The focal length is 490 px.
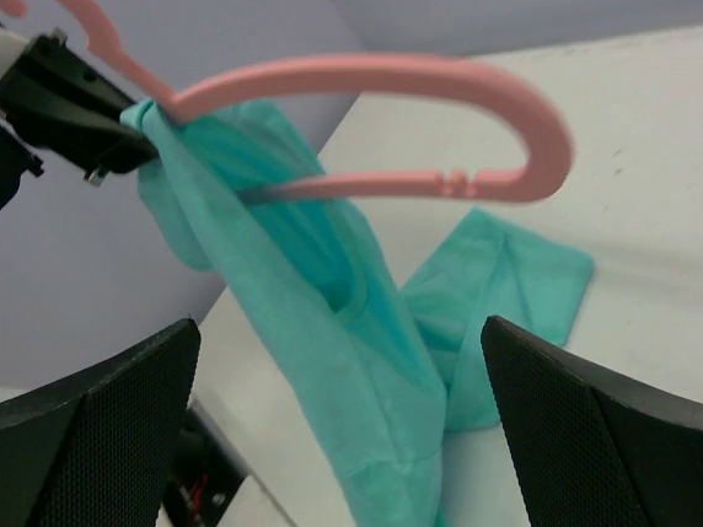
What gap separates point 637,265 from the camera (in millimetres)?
438

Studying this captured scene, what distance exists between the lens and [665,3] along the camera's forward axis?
22.68 inches

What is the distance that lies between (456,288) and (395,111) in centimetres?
44.6

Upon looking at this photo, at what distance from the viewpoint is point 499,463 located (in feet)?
1.381

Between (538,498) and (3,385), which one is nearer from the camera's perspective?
(538,498)

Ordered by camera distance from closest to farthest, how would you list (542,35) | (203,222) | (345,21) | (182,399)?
(182,399), (203,222), (542,35), (345,21)

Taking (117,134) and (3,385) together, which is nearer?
(117,134)

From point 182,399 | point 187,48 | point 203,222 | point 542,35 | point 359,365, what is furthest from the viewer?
point 187,48

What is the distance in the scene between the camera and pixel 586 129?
21.97 inches

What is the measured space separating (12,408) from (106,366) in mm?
23

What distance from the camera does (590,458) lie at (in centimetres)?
8.7

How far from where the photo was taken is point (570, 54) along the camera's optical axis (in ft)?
2.115

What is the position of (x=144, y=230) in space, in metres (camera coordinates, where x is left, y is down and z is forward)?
(0.358, -0.057, 0.827)

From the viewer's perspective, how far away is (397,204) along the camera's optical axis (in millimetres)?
703

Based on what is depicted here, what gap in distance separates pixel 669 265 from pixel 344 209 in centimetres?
29.3

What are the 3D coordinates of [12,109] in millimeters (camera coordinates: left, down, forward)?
(238, -108, 331)

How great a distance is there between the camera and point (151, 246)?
84.1 cm

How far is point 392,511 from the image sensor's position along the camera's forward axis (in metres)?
0.365

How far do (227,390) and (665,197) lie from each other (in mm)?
602

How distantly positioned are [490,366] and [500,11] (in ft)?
2.447

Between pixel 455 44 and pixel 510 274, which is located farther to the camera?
pixel 455 44

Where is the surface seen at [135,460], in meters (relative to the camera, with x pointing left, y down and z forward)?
(0.047, 0.043, 0.103)
